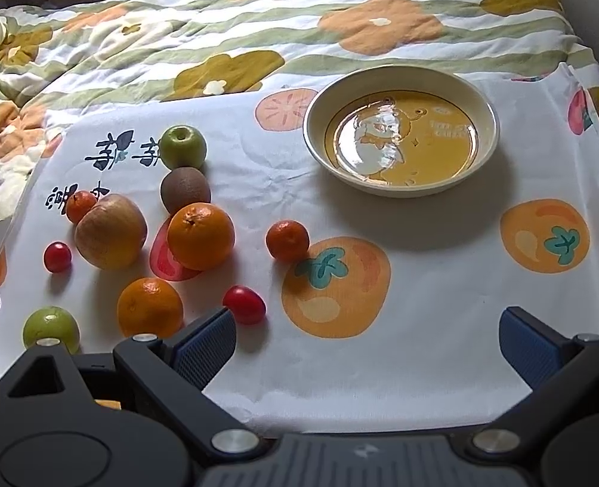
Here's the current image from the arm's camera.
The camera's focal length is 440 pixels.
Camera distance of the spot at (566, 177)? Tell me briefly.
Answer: About 39.2 cm from the camera.
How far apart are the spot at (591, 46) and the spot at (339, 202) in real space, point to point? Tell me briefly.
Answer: About 110.1 cm.
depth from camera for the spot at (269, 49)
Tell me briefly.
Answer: 92.9 cm.
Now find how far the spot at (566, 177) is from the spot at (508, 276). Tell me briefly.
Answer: Just about 14.1 cm.
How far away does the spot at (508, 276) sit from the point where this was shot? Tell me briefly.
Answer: Depth: 34.8 cm.
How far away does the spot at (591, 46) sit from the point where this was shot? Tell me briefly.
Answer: The camera is 98.4 cm from the spot at (591, 46).
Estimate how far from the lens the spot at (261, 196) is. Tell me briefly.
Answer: Around 44.6 cm.
